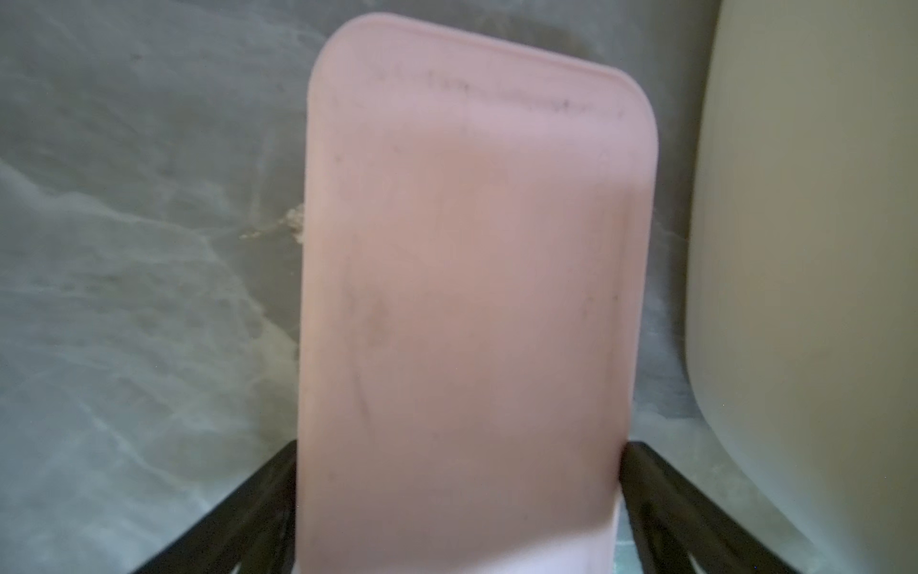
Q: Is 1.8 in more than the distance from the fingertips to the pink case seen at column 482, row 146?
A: no
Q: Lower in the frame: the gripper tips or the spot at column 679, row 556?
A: the spot at column 679, row 556
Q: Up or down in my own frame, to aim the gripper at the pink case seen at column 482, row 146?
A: up
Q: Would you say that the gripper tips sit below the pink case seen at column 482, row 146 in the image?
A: yes
